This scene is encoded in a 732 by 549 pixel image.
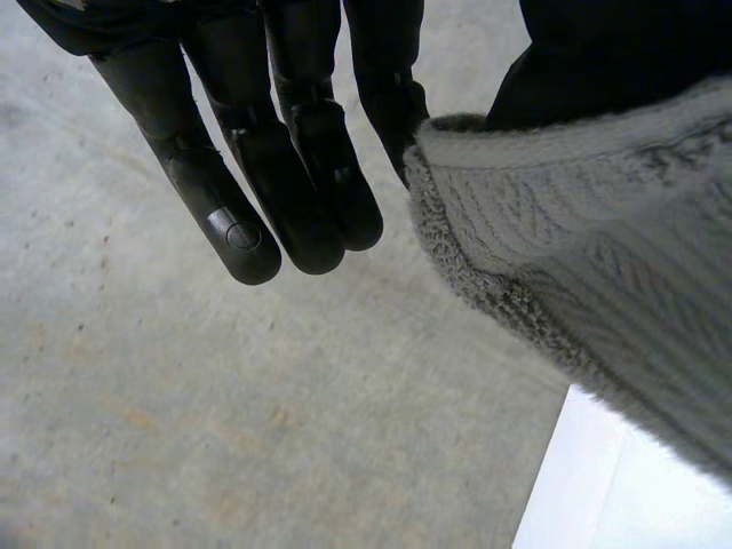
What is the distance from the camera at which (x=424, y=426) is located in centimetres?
71.7

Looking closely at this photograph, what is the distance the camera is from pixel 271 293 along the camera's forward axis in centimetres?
73.9

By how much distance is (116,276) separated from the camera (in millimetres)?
719

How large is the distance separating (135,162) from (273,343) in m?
0.396

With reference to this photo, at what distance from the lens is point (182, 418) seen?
0.676 meters

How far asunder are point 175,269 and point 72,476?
33.3 centimetres

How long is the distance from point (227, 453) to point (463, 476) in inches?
14.50

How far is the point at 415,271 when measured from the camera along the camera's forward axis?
77.9 centimetres

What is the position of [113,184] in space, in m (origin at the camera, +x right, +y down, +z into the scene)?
(-0.429, -0.159, 0.755)

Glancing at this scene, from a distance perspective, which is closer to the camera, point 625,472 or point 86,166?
point 625,472

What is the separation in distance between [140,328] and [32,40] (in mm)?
566

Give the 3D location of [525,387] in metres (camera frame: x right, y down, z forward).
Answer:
(0.267, 0.184, 0.755)

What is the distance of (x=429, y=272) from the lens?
2.564 ft

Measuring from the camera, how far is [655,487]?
489 millimetres

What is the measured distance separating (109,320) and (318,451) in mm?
386

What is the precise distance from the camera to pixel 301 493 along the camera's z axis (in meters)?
0.670

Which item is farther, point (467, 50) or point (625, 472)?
point (467, 50)

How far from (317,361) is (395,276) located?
19.5 cm

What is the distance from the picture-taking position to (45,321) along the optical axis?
690mm

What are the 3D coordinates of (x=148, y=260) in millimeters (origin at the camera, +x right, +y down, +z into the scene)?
(-358, -30, 730)

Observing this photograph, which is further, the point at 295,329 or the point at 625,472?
the point at 295,329
